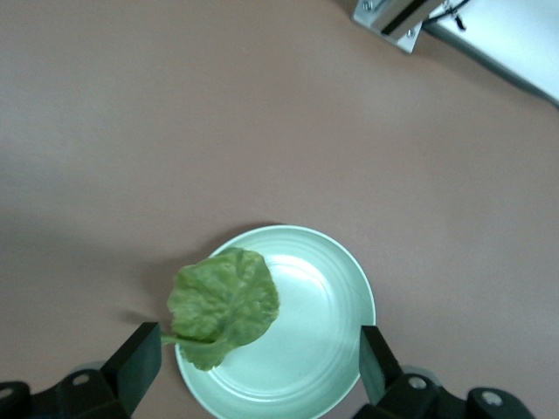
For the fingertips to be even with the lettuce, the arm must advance 132 mm.
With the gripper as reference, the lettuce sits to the left.
